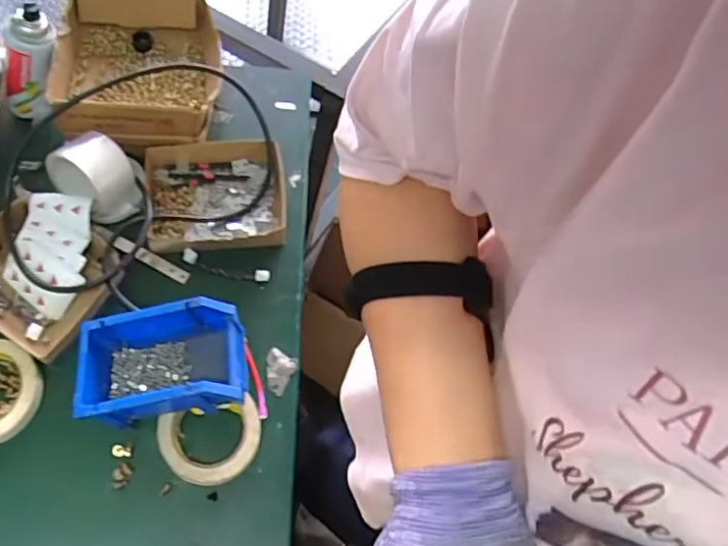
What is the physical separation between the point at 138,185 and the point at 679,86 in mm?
625

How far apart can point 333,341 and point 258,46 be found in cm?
63.9

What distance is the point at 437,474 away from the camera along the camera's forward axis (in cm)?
32.4

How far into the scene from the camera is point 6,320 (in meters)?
0.607

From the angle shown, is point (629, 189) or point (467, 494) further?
point (467, 494)

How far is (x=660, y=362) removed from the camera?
23.5cm

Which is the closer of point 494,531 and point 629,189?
point 629,189

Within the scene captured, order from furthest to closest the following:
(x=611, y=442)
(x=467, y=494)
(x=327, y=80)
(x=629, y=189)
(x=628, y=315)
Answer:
(x=327, y=80) → (x=467, y=494) → (x=611, y=442) → (x=628, y=315) → (x=629, y=189)

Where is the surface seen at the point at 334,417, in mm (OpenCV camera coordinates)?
(-73, 291, 1209)

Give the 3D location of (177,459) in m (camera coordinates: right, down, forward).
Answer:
(-0.195, 0.190, 0.581)

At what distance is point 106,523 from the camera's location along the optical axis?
560mm

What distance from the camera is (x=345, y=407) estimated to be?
55.5cm

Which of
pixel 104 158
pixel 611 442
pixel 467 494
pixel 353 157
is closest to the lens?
pixel 611 442

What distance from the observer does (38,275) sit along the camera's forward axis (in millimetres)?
614

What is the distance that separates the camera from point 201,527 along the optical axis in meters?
0.578

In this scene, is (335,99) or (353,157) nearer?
(353,157)

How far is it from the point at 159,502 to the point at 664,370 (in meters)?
0.507

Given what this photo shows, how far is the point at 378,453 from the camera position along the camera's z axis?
1.680 ft

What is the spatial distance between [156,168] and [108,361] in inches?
10.81

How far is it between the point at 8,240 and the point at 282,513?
0.450m

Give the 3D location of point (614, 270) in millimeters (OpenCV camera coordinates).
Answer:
(88, -2, 231)

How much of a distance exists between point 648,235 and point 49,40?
0.723 m

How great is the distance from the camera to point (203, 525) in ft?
1.901
